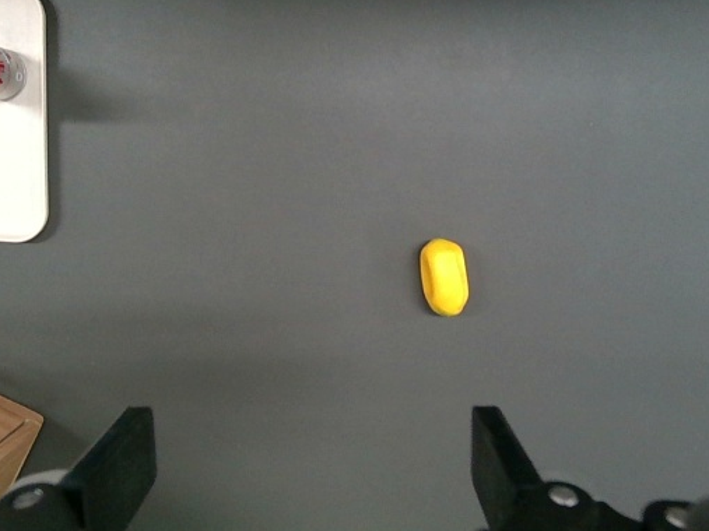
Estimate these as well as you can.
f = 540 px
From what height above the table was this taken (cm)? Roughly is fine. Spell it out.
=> fifty-seven centimetres
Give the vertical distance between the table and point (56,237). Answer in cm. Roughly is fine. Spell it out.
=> zero centimetres
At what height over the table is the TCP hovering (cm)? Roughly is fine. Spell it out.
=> forty-three centimetres
